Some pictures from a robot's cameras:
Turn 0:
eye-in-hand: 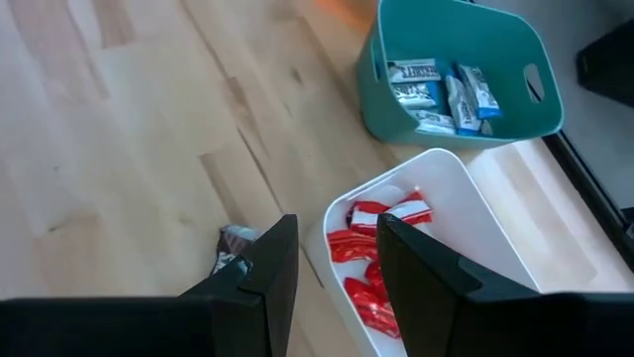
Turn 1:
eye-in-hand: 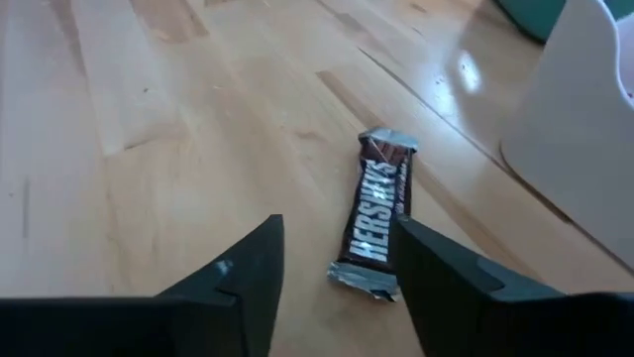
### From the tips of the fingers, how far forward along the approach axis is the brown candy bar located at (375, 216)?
0.9 inches

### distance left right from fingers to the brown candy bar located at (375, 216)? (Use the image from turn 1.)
0.6 inches right

